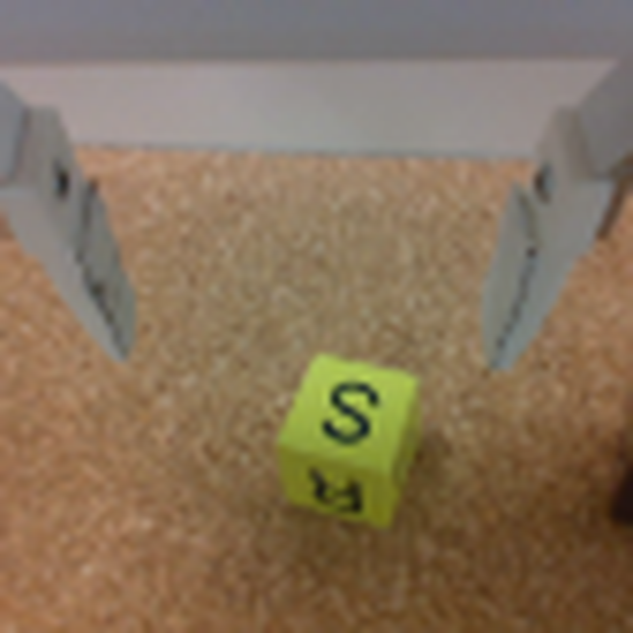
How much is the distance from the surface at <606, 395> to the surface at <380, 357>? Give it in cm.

7.7 cm

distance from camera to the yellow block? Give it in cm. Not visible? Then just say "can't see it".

22.4 cm

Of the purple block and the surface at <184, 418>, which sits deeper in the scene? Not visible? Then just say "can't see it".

can't see it

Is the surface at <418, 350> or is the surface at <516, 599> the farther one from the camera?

the surface at <418, 350>

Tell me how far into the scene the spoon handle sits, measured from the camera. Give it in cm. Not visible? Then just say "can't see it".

can't see it

